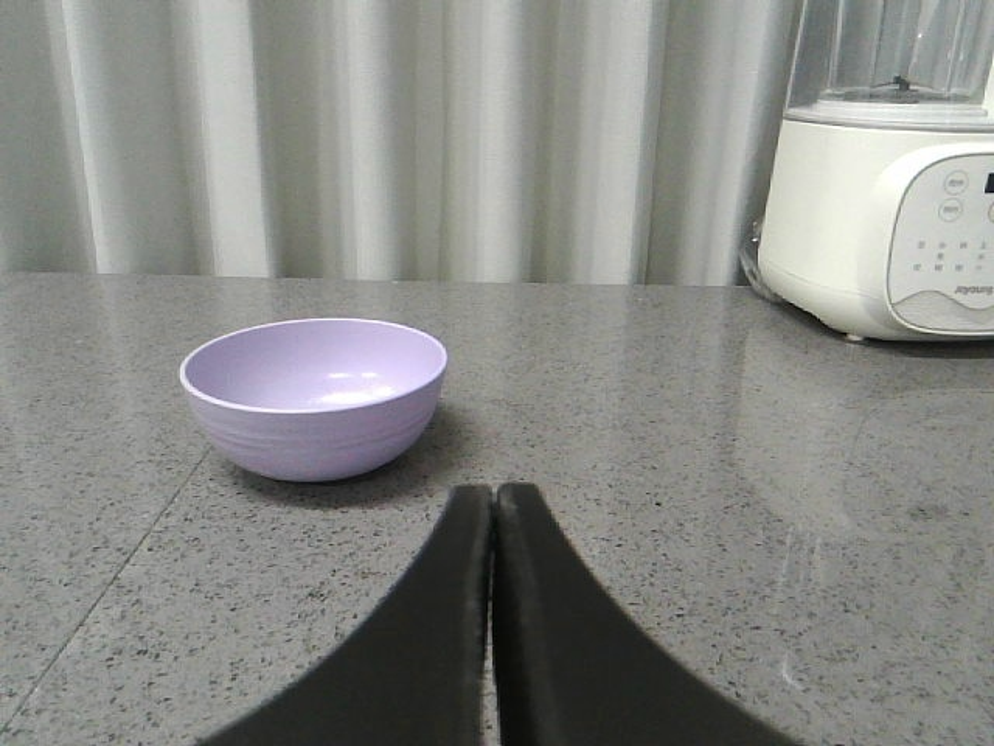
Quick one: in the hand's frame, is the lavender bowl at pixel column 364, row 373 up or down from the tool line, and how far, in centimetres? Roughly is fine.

11 centimetres down

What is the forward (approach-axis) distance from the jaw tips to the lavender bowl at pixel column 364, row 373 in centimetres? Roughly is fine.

roughly 32 centimetres

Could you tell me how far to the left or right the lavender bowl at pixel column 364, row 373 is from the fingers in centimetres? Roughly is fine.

8 centimetres to the left

